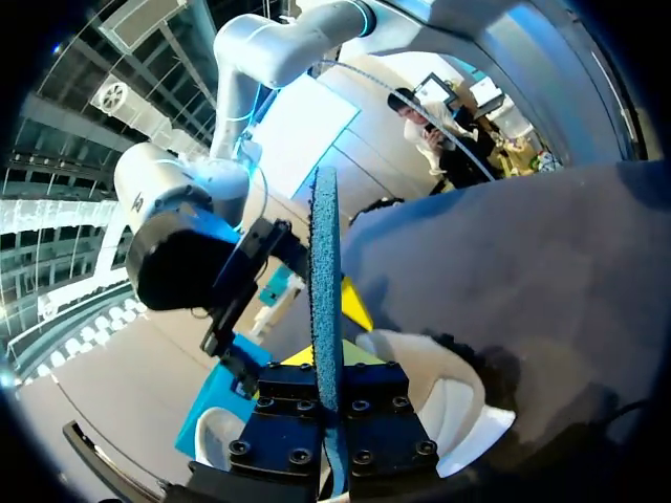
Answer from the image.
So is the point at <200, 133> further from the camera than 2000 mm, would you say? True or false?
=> True
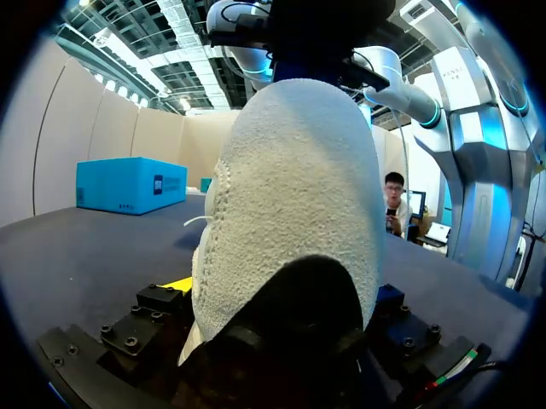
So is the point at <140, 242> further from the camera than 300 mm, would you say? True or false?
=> False
